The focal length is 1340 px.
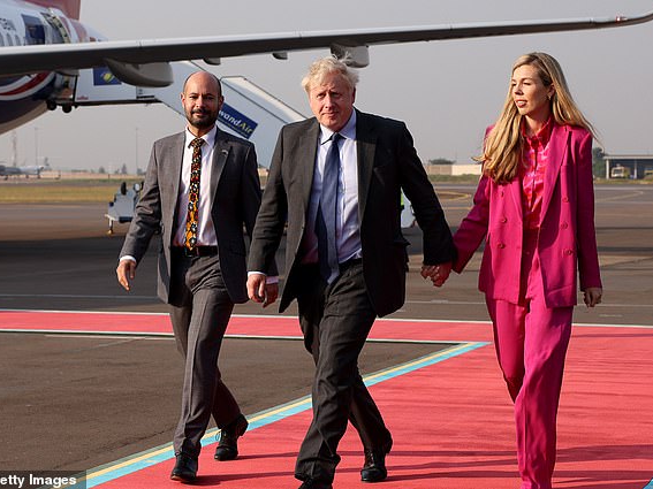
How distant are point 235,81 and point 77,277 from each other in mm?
13475

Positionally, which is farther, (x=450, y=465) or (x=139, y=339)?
(x=139, y=339)

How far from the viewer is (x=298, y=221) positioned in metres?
5.95

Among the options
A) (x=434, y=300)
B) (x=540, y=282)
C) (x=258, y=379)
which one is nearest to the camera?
(x=540, y=282)

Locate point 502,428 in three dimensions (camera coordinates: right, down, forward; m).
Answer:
(1.01, 1.06, 7.72)

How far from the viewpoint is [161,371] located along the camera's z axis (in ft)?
33.0

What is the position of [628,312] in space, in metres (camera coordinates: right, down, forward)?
(3.25, 0.73, 14.43)

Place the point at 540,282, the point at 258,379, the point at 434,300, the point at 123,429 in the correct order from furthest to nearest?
1. the point at 434,300
2. the point at 258,379
3. the point at 123,429
4. the point at 540,282

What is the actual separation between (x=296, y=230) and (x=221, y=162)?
896 millimetres

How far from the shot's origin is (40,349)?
11320mm

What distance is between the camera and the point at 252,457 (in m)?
6.88

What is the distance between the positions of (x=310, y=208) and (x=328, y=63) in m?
0.65

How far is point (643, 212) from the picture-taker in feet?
156

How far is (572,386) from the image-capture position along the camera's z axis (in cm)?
923

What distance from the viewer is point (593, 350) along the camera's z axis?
36.8ft

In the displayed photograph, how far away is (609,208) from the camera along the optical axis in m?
50.7

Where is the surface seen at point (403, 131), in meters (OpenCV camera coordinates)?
(0.35, -0.51, 6.07)

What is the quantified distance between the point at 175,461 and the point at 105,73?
83.1ft

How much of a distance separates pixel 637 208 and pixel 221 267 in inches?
1831

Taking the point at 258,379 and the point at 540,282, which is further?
the point at 258,379

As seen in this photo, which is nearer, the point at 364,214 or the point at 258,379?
the point at 364,214

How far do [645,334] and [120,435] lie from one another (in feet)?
21.0

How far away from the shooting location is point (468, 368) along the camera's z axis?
33.0 feet
